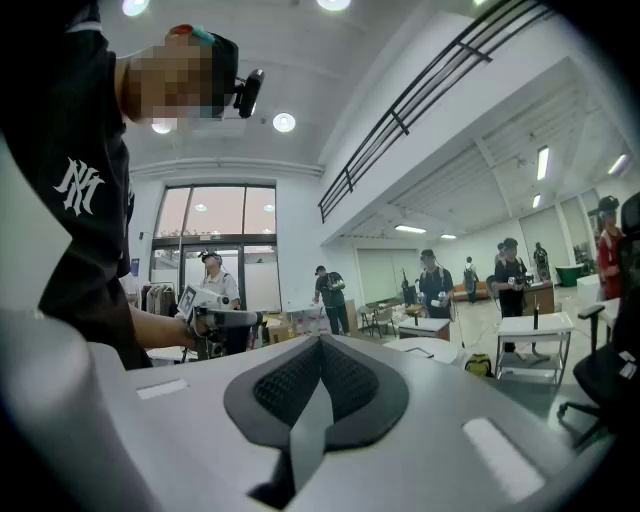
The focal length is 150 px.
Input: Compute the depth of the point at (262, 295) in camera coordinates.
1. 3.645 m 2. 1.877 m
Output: 1
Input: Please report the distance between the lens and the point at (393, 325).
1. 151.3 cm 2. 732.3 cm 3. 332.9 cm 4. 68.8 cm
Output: 3
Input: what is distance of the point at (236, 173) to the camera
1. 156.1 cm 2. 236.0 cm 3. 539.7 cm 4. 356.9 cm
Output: 4
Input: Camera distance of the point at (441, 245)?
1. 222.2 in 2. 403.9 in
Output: 1
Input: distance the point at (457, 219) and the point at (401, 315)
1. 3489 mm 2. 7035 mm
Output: 1
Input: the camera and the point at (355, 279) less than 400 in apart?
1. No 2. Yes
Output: 2
